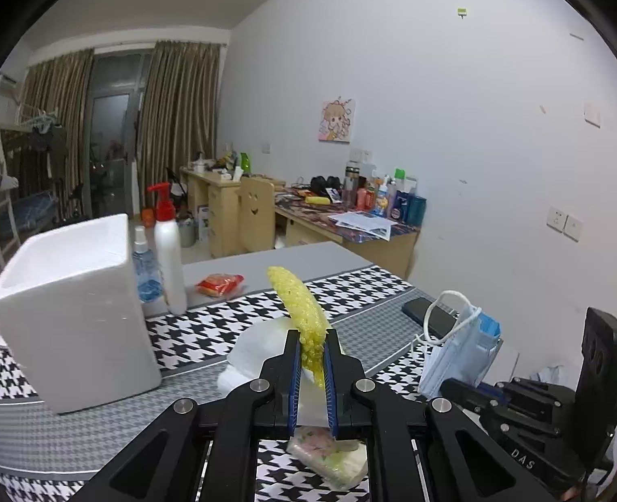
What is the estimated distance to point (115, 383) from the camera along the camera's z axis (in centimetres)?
17.6

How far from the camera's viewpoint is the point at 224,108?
9.832ft

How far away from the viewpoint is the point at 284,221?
1.17 meters

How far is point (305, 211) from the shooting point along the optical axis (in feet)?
3.48

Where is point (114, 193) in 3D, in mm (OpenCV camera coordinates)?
(-2854, -919, 2795)

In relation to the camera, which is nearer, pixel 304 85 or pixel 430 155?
pixel 430 155

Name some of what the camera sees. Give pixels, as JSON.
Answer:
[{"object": "yellow foam net", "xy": [299, 304]}, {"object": "table", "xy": [86, 428]}, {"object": "white foam box", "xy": [70, 310]}]

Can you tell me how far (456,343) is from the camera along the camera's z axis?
0.502ft

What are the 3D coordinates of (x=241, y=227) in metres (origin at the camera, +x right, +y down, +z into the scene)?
(-0.399, -0.144, 1.444)

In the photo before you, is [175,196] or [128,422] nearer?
[128,422]

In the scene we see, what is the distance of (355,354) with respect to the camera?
0.32 metres

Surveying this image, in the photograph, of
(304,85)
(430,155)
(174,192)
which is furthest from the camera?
(174,192)

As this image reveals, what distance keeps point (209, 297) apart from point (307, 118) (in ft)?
5.64

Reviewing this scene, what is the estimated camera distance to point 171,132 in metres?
2.94

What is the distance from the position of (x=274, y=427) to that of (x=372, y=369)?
280 millimetres

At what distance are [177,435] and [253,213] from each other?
50.03 inches

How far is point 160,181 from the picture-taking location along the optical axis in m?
3.03

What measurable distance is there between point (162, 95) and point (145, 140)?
0.70m
